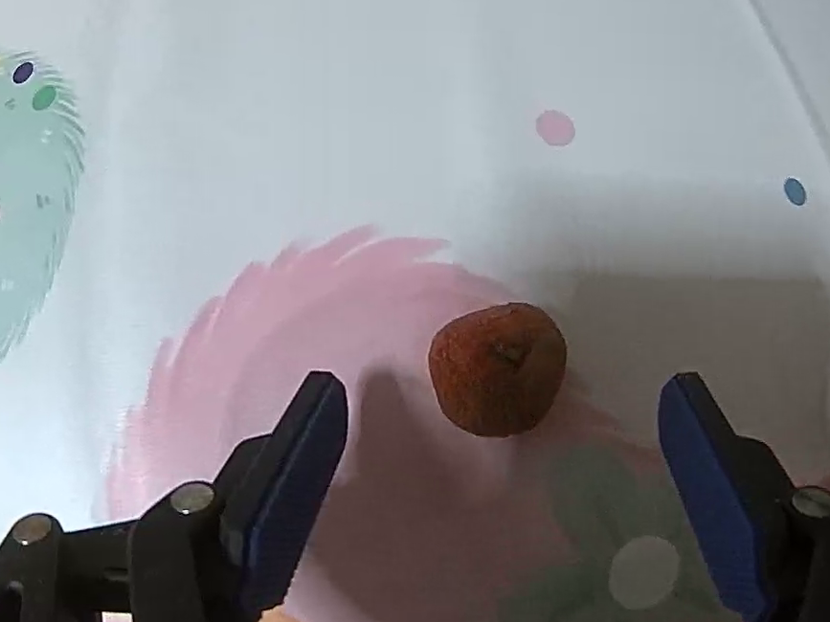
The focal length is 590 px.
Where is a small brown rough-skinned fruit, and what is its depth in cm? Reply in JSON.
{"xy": [501, 361], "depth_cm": 12.2}
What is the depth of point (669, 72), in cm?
19.7
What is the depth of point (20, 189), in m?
0.133
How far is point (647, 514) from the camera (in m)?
0.140
